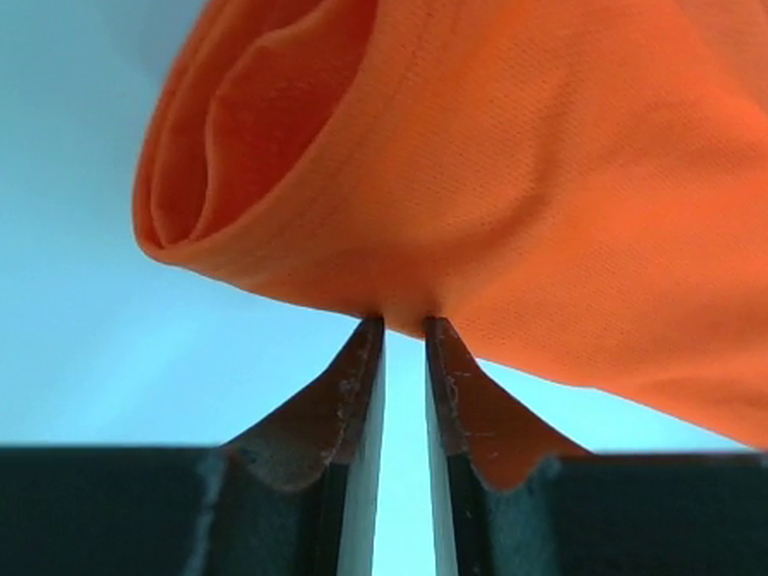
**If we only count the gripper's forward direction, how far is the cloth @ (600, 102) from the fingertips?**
3.3 cm from the fingertips.

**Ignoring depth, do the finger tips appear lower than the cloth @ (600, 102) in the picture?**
Yes.

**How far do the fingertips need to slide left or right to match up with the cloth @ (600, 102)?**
My estimate is 4.2 cm right.

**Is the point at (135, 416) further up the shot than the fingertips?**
No.

